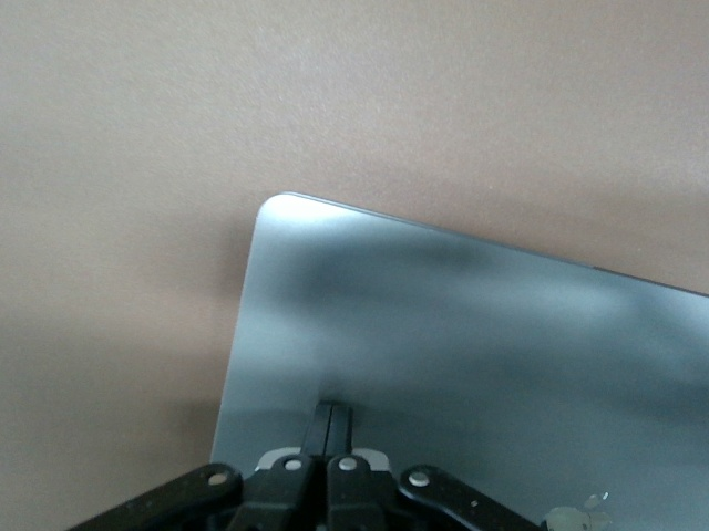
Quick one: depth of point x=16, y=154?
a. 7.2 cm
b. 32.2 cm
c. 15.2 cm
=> c.
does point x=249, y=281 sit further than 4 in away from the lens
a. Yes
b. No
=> a.
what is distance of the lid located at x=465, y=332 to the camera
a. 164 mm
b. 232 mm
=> a.
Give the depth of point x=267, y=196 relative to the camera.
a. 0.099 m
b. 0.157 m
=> b.
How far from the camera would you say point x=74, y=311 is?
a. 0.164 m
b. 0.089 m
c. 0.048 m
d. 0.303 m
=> a.
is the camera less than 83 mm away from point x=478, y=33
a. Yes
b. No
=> b.
